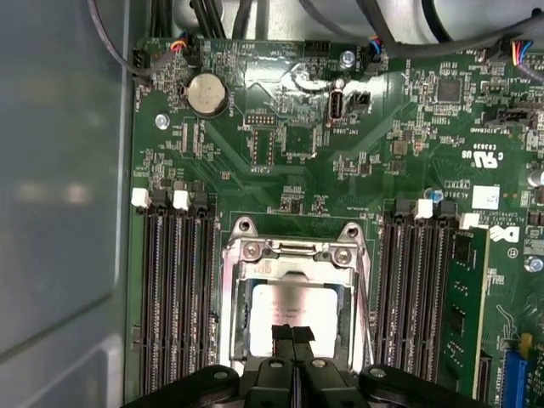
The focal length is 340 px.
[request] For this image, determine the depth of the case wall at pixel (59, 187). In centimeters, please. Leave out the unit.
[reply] 13.0
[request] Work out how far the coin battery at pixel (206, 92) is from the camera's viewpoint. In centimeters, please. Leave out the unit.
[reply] 16.9
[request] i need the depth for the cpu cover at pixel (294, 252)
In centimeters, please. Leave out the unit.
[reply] 17.0
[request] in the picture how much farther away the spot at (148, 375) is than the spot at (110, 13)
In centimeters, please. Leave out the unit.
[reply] 2.5
